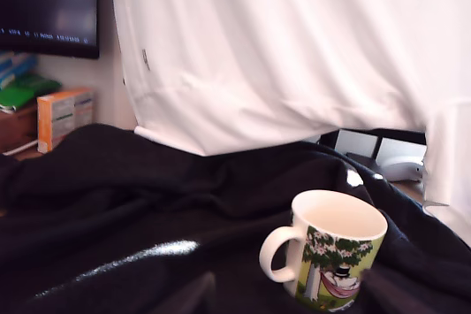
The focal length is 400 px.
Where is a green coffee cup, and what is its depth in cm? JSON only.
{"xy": [338, 255], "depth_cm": 30.7}
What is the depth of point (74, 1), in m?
0.484
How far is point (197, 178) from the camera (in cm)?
47.0
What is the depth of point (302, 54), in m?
0.422
